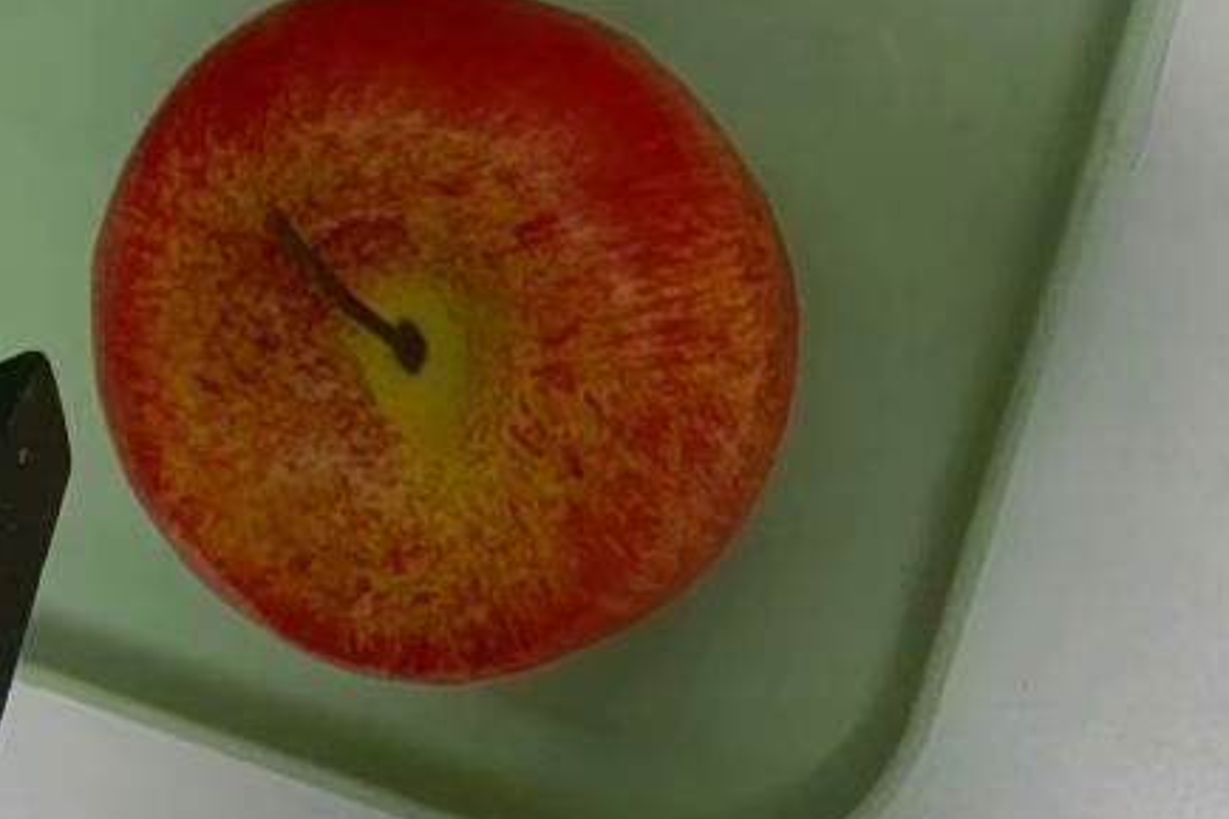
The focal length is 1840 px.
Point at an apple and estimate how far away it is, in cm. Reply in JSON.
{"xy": [437, 262], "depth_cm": 18.8}
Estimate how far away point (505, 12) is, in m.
0.190
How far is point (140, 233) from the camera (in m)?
0.191
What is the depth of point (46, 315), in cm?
26.7
